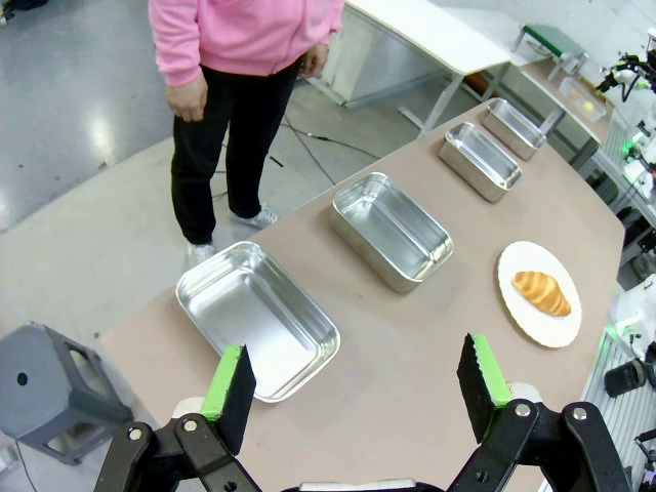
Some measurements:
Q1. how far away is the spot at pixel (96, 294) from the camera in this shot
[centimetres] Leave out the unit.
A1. 123.9

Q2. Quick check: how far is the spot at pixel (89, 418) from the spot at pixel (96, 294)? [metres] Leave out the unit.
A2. 0.614

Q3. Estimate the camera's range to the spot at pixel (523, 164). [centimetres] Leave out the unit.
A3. 86.8

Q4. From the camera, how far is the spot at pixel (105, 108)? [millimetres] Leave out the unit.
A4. 1730

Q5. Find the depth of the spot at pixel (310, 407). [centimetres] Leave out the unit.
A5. 42.8

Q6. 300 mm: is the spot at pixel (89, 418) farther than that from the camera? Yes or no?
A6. yes

